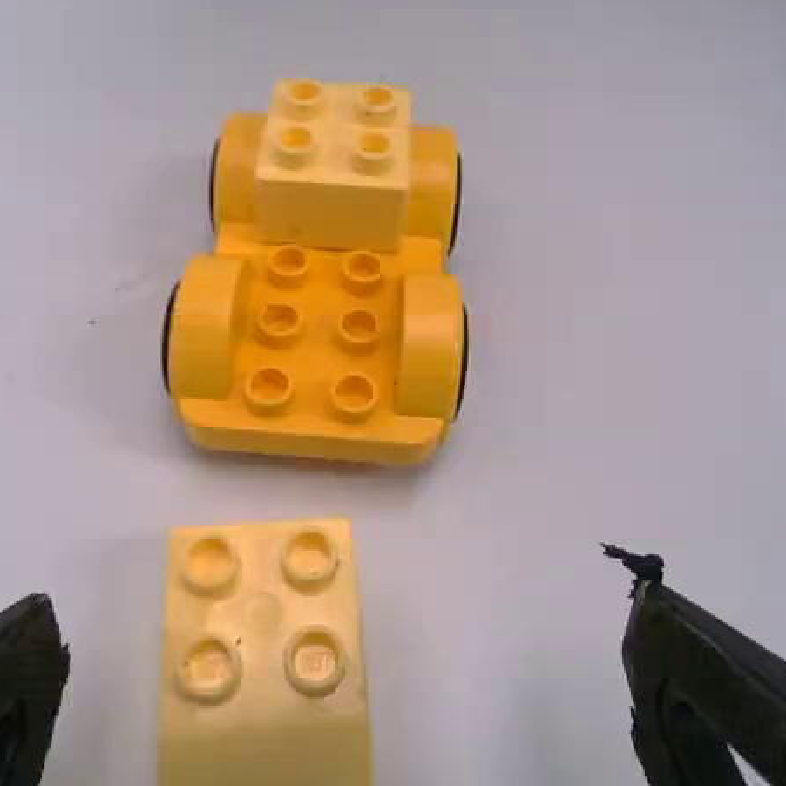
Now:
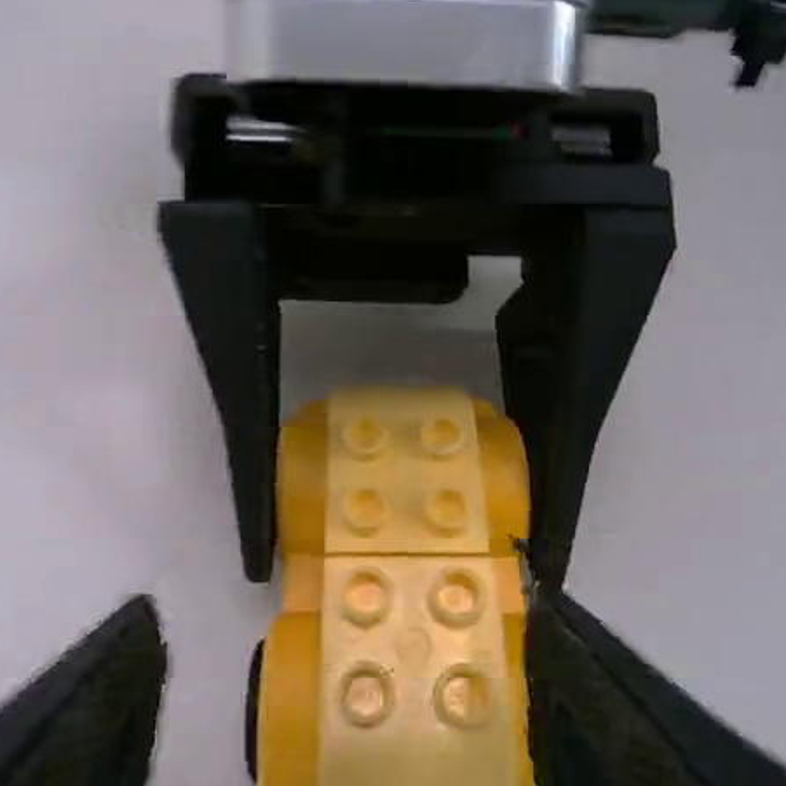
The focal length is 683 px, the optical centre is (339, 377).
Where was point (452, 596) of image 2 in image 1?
moved
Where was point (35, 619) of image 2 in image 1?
[29, 310]
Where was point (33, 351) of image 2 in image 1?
[33, 104]
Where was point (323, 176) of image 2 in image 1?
out of view
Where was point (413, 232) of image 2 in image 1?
out of view
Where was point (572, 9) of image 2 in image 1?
moved
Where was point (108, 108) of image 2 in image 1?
out of view
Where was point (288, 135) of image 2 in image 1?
out of view
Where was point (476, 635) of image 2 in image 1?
moved
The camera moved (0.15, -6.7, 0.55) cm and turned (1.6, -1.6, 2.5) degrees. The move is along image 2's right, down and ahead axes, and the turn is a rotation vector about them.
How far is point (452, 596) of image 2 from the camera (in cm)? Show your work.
Same point in image 1: it moved, so can't triangulate
Estimated depth: about 11.9 cm
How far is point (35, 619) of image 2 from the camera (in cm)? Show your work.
Same point in image 1: (29, 310)
Lens distortion: small
Corrected for the turn = (29, 310) rotated by (-1.6, 1.6, -2.5) degrees = (50, 343)
Shift in y = 343 - 619 = -276 px
Pixels from centre = 343 - 377 = -34 px
Depth = (focal length * move down - pixels from centre * move ahead) / shift = (683 * (-6.7) - (-34) * 0.55) / (-276) = (-4576.1 - (-18.7)) / (-276) = -4557.4 / (-276) = 16.5 cm
